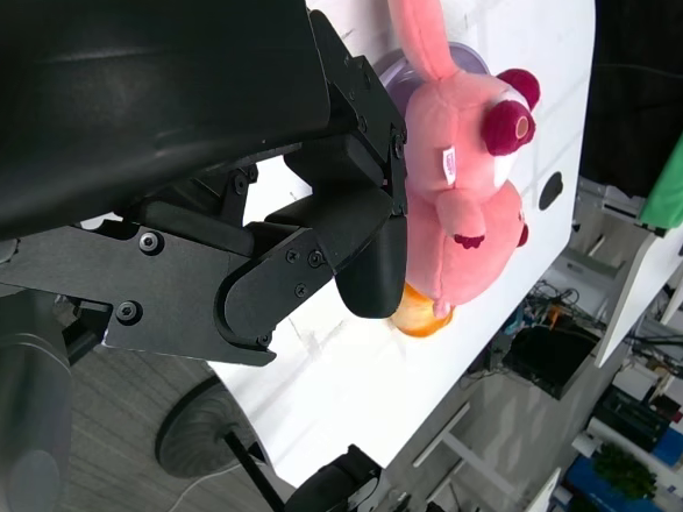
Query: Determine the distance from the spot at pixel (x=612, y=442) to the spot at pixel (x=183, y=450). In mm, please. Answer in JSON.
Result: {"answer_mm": 5412}
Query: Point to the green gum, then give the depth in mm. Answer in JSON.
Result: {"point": null, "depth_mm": null}
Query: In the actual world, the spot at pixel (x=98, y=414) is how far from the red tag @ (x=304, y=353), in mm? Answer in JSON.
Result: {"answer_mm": null}
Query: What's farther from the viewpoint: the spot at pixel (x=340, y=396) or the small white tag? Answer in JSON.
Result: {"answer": "spot at pixel (x=340, y=396)"}
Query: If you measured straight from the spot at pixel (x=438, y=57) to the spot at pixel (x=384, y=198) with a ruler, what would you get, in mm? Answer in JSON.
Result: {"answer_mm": 195}
